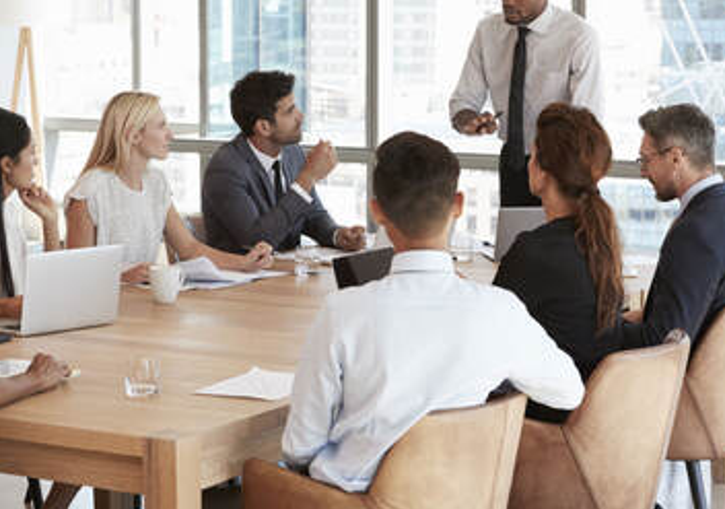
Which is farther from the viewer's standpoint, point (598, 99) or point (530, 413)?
point (598, 99)

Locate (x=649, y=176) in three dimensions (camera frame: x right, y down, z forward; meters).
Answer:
(0.86, -0.23, 4.40)

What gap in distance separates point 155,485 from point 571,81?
3715 millimetres

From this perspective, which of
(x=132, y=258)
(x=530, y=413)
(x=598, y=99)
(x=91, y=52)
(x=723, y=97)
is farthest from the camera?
(x=91, y=52)

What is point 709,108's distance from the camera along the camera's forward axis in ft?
26.8

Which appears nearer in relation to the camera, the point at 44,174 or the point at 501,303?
the point at 501,303

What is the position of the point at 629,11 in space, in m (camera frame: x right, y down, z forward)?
(1.51, -1.38, 8.33)

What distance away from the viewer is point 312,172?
5.26m

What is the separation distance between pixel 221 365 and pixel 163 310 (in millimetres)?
776

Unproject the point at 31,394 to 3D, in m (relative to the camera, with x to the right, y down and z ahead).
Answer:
(-0.72, 0.30, 3.25)

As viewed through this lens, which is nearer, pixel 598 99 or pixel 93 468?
pixel 93 468

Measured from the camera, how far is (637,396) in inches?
137

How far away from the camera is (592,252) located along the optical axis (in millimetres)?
3653

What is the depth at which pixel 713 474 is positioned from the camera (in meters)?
5.37

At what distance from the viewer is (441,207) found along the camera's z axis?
9.79 feet

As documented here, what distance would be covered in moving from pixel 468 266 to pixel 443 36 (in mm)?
4081

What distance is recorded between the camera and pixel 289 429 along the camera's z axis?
9.76 ft

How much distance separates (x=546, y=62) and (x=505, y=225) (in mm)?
1511

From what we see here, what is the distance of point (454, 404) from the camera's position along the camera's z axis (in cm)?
293

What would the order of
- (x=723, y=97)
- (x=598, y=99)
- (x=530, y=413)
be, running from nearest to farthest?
(x=530, y=413) < (x=598, y=99) < (x=723, y=97)

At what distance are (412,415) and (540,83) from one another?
3.59m

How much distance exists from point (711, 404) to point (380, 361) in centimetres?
153

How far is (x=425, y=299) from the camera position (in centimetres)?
290
